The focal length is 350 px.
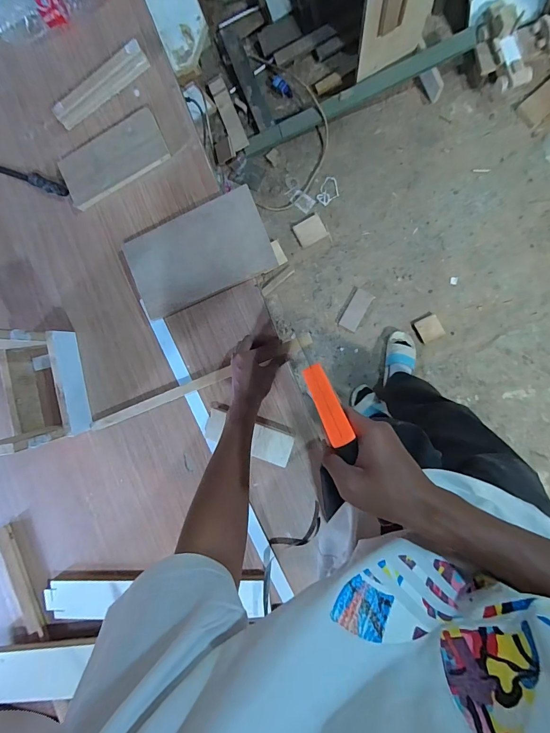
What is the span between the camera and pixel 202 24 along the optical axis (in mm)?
628

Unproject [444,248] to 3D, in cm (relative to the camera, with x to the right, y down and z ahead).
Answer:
(61.1, -42.6, 127.1)

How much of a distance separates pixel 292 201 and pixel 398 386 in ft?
2.61

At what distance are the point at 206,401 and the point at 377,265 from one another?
93.6 cm

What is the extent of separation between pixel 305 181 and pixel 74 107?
864mm

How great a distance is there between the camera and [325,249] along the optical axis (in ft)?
4.38

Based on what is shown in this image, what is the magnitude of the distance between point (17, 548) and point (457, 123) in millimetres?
1765

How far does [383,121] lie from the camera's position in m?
1.26

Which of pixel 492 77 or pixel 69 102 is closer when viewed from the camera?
pixel 69 102

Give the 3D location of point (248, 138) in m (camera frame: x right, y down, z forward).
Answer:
(-0.098, -0.847, 1.311)

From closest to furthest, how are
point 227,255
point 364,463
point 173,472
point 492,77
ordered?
point 364,463 → point 227,255 → point 173,472 → point 492,77

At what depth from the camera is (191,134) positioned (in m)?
0.64

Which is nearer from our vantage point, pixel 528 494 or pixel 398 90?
pixel 528 494

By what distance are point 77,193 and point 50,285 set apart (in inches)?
7.42

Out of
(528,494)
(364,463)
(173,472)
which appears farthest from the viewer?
(173,472)

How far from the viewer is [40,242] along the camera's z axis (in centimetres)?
70.8

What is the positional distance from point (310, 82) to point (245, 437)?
1.41m

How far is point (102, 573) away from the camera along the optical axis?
74.5cm

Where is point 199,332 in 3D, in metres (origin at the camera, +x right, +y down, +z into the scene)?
(-0.142, -0.065, 0.669)

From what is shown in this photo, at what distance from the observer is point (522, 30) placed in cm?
110.8

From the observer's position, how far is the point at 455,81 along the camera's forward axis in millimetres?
1188

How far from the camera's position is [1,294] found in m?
0.74

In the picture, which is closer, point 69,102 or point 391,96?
point 69,102
